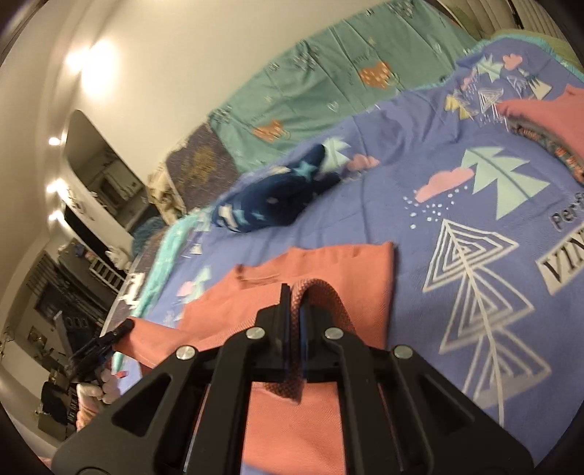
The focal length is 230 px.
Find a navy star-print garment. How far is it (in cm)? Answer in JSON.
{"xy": [274, 200], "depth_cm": 38.5}
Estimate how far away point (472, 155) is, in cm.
22.5
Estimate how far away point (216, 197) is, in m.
1.260
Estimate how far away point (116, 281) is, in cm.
337.5
